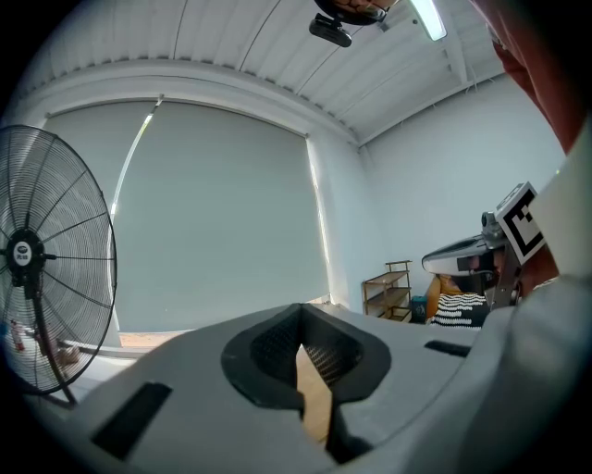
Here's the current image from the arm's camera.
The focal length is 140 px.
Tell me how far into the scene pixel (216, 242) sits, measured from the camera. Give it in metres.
~0.891 metres
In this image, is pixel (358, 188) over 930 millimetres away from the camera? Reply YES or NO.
YES
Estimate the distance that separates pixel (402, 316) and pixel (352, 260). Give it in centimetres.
~111.4 centimetres
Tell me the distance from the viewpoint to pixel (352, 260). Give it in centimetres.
~136.1 centimetres
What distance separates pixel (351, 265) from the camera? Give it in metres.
~1.332 metres
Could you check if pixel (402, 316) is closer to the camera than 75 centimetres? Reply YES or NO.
NO
